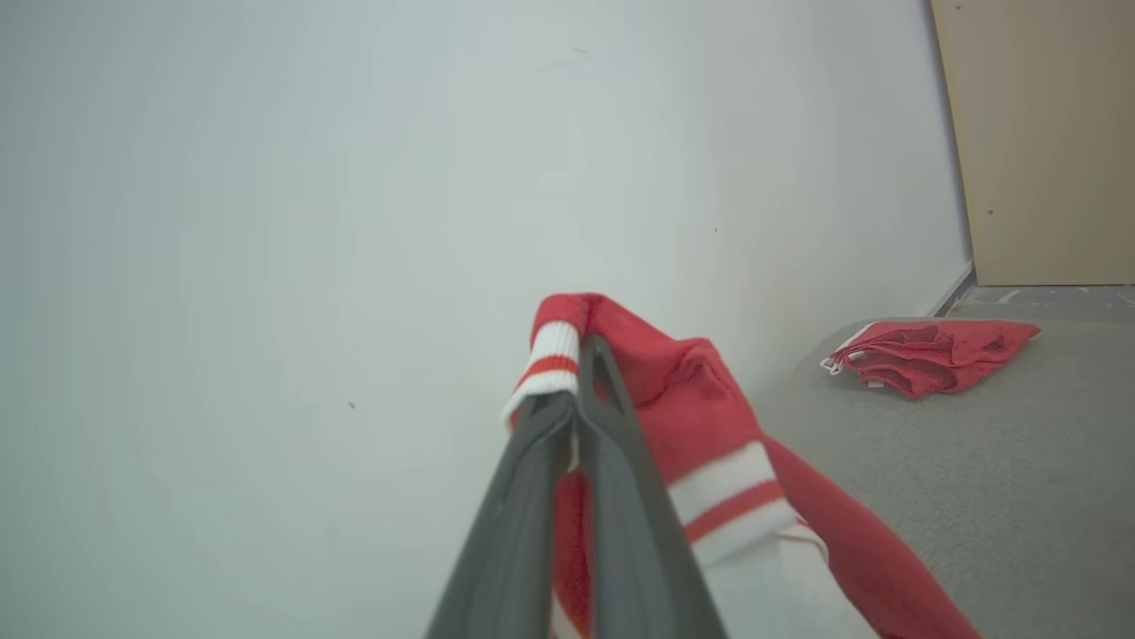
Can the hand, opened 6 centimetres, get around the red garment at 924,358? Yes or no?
no
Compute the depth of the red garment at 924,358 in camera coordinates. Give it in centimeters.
~44.2 centimetres
